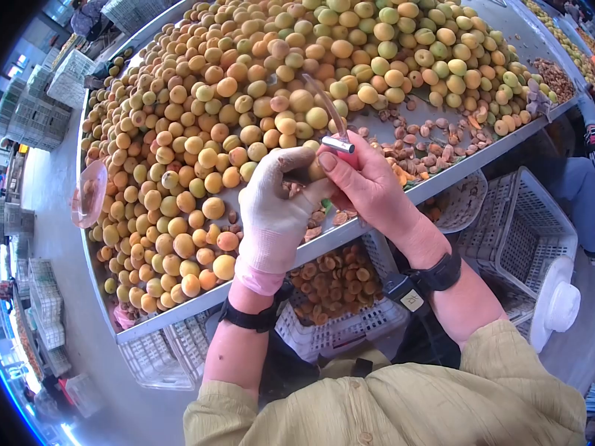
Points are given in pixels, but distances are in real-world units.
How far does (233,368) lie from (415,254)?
0.861 ft

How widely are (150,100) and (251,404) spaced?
57.3cm

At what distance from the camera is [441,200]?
682 mm

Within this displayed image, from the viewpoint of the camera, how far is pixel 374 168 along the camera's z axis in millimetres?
204

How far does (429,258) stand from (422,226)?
37 millimetres

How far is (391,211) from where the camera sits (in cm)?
20.7

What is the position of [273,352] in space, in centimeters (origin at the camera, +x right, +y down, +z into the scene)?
(-4.4, 21.2, 33.2)

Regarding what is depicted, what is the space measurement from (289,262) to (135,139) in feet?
1.51

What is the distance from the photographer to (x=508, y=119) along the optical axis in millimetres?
320

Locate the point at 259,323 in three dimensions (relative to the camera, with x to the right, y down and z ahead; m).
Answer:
(-0.047, 0.120, 0.253)

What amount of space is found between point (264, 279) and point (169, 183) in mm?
287

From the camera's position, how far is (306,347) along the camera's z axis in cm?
59.6

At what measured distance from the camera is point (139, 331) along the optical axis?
0.37m

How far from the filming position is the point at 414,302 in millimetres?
233

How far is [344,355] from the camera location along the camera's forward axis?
0.46 meters

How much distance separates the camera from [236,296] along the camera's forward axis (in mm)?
246

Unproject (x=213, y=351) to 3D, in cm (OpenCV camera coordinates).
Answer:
(-11.2, 16.5, 24.8)

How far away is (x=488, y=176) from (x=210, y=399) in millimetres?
1087
